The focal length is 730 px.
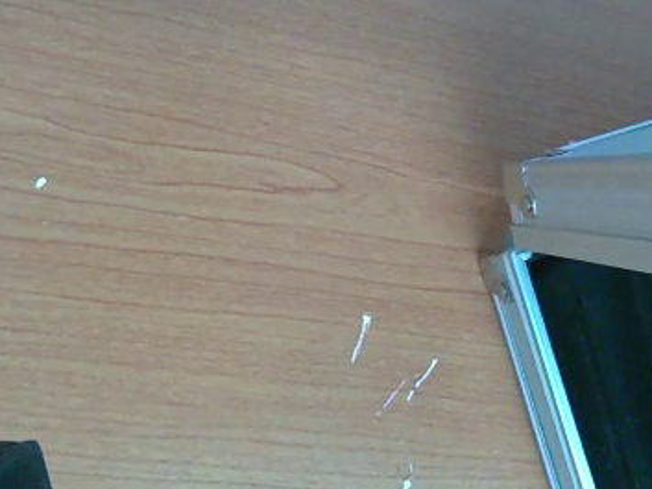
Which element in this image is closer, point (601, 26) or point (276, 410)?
point (276, 410)

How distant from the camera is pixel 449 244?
0.288 meters

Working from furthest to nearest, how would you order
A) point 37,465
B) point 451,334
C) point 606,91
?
point 606,91
point 451,334
point 37,465

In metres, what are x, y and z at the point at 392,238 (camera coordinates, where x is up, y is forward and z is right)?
(0.002, 0.283, 0.027)

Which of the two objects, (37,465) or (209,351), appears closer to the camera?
(37,465)

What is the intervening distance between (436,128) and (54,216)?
0.486ft

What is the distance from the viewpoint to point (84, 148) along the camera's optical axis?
262mm

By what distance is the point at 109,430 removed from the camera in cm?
25.8

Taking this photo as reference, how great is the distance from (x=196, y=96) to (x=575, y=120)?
15.9 centimetres

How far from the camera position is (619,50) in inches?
12.24

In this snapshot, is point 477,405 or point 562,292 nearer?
point 562,292

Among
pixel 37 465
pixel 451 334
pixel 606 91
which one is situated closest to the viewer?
pixel 37 465

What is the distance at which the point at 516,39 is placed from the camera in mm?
300

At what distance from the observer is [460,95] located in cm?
29.3

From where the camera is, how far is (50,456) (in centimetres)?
25.4

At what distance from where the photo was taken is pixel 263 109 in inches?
10.87

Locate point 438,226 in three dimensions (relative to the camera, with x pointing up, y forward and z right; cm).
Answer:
(0.7, 28.8, 4.6)

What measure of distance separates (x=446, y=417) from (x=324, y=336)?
0.193 ft

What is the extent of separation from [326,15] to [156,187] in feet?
0.309

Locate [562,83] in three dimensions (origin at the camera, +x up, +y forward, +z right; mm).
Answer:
(69, 304, 102)

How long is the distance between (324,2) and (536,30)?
0.306 ft

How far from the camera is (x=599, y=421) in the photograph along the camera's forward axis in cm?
27.2

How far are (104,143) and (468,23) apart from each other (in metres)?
0.153
